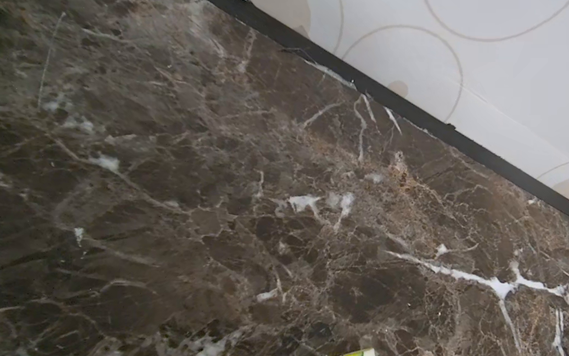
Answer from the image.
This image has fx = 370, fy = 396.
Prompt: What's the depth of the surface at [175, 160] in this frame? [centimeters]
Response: Approx. 20.2 centimeters

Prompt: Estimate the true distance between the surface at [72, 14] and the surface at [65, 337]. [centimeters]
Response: Approx. 14.5 centimeters

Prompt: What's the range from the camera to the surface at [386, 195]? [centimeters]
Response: Approx. 23.8 centimeters

